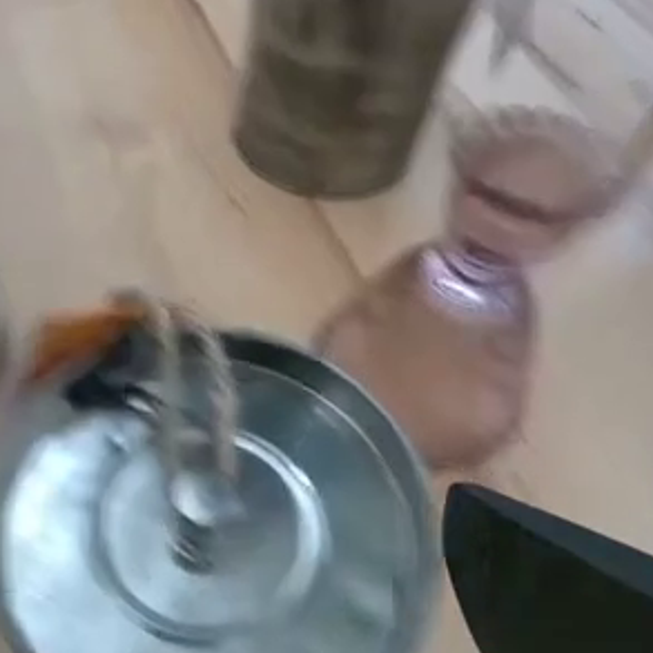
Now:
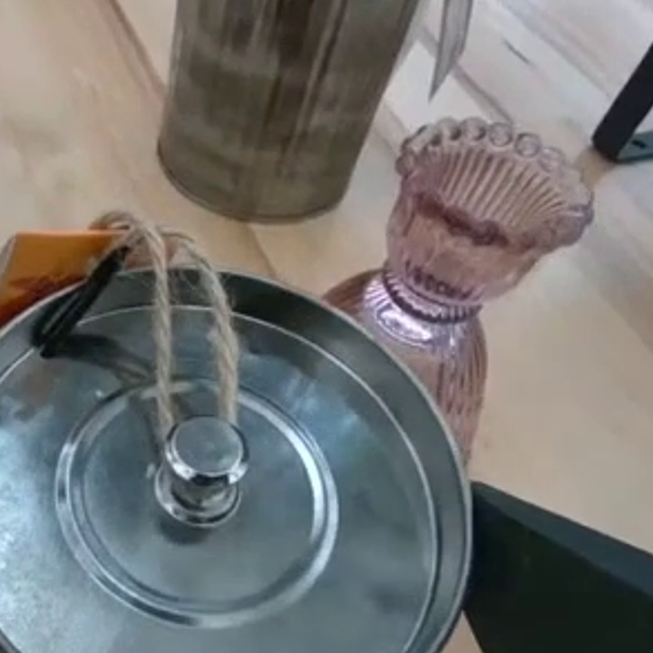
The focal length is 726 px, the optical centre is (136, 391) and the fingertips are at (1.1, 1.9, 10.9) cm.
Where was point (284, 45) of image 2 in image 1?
[349, 37]
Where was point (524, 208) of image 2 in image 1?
[563, 184]
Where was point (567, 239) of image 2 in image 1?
[599, 210]
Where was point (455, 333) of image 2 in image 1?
[506, 296]
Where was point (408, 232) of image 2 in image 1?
[458, 209]
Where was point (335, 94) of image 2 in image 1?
[396, 80]
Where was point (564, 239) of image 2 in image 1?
[597, 210]
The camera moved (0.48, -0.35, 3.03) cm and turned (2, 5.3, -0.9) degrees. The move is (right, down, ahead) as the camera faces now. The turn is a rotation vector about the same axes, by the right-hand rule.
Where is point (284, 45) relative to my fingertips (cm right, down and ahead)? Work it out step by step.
In image 1: (349, 37)
Lens distortion: small
With the camera's turn undone = (349, 37) rotated by (-2, -5.3, 0.9) degrees = (280, 78)
Shift in y = 78 − 45 = 33 px
Pixels from centre = 78 − 391 = -313 px
Depth = (focal length × move down − pixels from centre × move ahead) / shift = (726 × (-0.35) − (-313) × 3.03) / 33 = (-254.1 − (-948.39)) / 33 = 694.29 / 33 = 21.0 cm
Right of the camera = (x − centre x) × depth / focal length = (284 − 136) × 21.0 / 726 = 4.3 cm
Down from the camera = (y − centre y) × depth / focal length = (45 − 391) × 21.0 / 726 = -10.0 cm
Offset = (right, down, depth) − fingertips = (4.3, -10.0, 21.0) − (1.1, 1.9, 10.9) = (3.2, -11.9, 10.1) cm
If I closed now, would that point be between the fingertips? no
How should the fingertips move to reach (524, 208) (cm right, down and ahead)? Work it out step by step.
In image 1: (563, 184)
Lens distortion: small
With the camera's turn undone = (563, 184) rotated by (-2, -5.3, 0.9) degrees = (477, 226)
Shift in x = 477 − 524 = -47 px
Pixels from centre = 477 − 136 = 341 px
Depth = (focal length × move right − pixels from centre × move ahead) / shift = (726 × 0.48 − 341 × 3.03) / (-47) = (348.48 − 1033.23) / (-47) = -684.75 / (-47) = 14.6 cm
Right of the camera = (x − centre x) × depth / focal length = (524 − 136) × 14.6 / 726 = 7.8 cm
Down from the camera = (y − centre y) × depth / focal length = (208 − 391) × 14.6 / 726 = -3.7 cm
Offset = (right, down, depth) − fingertips = (7.8, -3.7, 14.6) − (1.1, 1.9, 10.9) = (6.7, -5.6, 3.7) cm
If I closed now, would that point be between the fingertips? no
